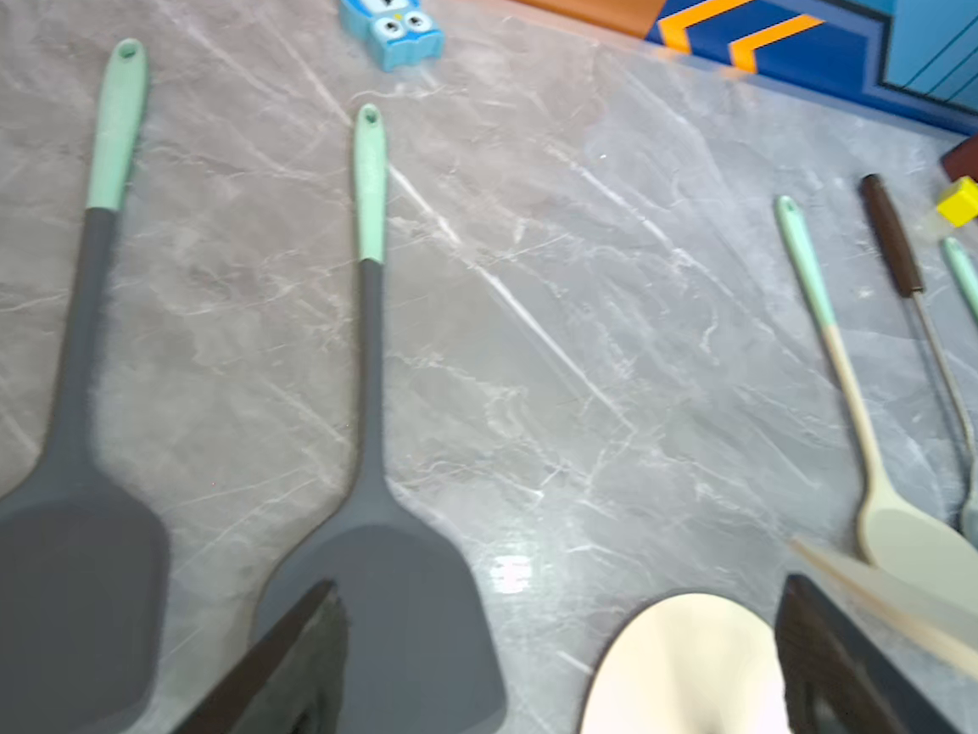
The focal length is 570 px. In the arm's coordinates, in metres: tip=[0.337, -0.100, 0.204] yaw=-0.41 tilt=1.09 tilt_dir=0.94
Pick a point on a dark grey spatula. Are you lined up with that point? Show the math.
Dark grey spatula: at (403, 623)
Where the gripper would land if lowered straight down: (404, 650)
Gap right in the picture ≈ -0.001 m
Gap up in the picture ≈ 0.009 m
Picture right, in the arm's axes = (cos(yaw), sin(yaw)) = (cos(-0.41), sin(-0.41)) = (0.917, -0.399)
Picture up, in the arm's axes = (-sin(yaw), cos(yaw)) = (0.399, 0.917)
Move = gap right × picture right + gap up × picture up = -0.001 × (0.917, -0.399) + 0.009 × (0.399, 0.917) = (0.003, 0.009) m
Goal = tip + move = (0.337, -0.100) + (0.003, 0.009) = (0.340, -0.091) m
Length of the move = √(0.003² + 0.009²) = 0.009 m
Lined up (within 0.02 m)? 0.009 < 0.02, so yes
